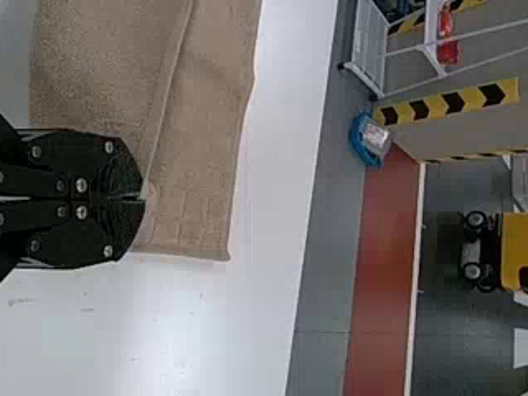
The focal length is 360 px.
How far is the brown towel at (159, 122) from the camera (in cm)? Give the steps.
Real span ≈ 20.4 cm
Opposite edges: (32, 111), (239, 130)
Span in the image = √((239 - 32)² + (130 - 111)²) = 208 px
Depth = focal length × real span / span in the image = 360 × 20.4 / 208 = 35.3 cm
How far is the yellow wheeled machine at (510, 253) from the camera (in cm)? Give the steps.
Real span ≈ 71.6 cm
Opposite edges: (510, 290), (512, 214)
Span in the image = √((512 - 510)² + (290 - 214)²) = 76 px
Depth = focal length × real span / span in the image = 360 × 71.6 / 76 = 339.2 cm
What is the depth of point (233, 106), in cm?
40.8
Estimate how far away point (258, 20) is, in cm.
44.8
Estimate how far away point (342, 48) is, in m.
2.102
